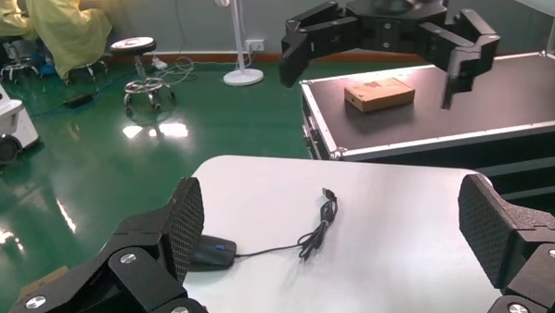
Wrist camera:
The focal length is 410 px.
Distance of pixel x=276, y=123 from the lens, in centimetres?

297.7

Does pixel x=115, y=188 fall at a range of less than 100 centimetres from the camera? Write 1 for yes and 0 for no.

0

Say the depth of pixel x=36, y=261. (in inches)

74.6

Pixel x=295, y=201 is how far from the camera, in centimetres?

74.0

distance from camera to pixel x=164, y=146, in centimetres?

274.4

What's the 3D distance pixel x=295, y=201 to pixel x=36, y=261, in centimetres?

166.5

